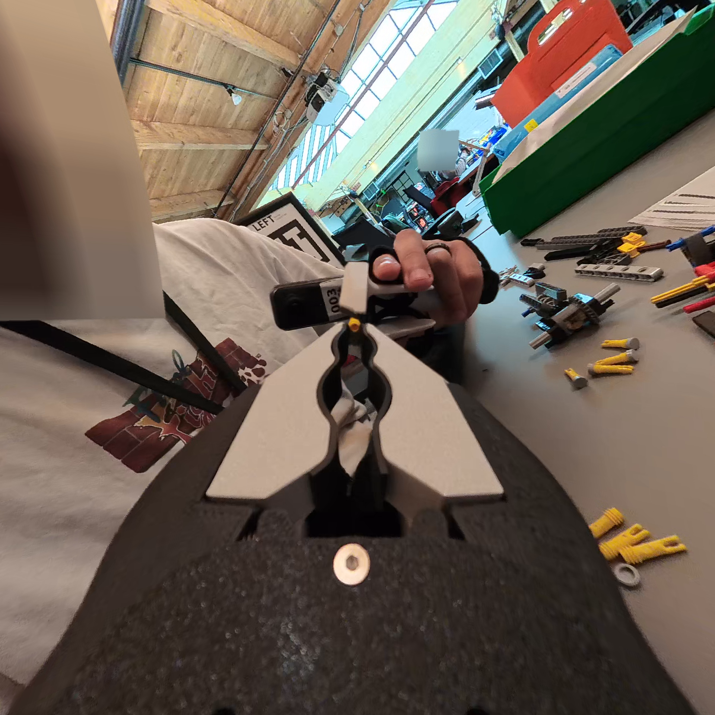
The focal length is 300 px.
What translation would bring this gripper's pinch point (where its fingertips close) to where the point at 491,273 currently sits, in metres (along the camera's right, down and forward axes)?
(0.114, -0.056, 0.102)

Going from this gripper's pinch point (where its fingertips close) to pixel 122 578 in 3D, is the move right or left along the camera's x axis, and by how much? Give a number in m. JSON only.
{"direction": "left", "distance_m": 0.039}

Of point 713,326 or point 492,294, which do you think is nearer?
point 713,326

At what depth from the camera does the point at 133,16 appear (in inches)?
82.39

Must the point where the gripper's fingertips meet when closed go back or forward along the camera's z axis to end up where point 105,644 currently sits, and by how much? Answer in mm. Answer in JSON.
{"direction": "back", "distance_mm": 111}

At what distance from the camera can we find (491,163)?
2.441 meters

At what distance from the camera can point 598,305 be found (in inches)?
9.13

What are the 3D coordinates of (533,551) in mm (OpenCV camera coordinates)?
(32, 35, 55)

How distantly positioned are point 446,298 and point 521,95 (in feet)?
4.709

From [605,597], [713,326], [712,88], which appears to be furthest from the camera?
[712,88]

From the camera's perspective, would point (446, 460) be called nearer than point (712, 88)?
Yes

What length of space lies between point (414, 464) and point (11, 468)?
27.2 centimetres

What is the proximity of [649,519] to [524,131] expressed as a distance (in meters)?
1.298

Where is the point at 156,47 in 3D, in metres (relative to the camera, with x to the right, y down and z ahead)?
(-1.859, -2.865, 2.776)

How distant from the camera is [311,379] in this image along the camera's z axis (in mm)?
97

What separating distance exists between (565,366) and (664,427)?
3.20 inches

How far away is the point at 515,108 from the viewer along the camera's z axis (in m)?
1.246

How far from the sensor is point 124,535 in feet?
0.188

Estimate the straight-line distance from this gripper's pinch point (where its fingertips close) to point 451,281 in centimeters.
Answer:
11.3

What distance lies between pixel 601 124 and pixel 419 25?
6.788 metres

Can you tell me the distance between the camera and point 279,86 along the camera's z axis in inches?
173.57

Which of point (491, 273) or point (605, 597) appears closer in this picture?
point (605, 597)

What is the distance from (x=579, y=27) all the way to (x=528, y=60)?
5.70 inches

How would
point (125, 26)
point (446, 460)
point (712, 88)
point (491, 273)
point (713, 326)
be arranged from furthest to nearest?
point (125, 26)
point (712, 88)
point (491, 273)
point (713, 326)
point (446, 460)

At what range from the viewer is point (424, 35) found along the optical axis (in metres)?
4.911

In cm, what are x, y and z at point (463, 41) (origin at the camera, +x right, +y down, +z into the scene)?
(171.4, -510.7, 485.4)

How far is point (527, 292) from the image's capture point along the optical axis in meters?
0.355
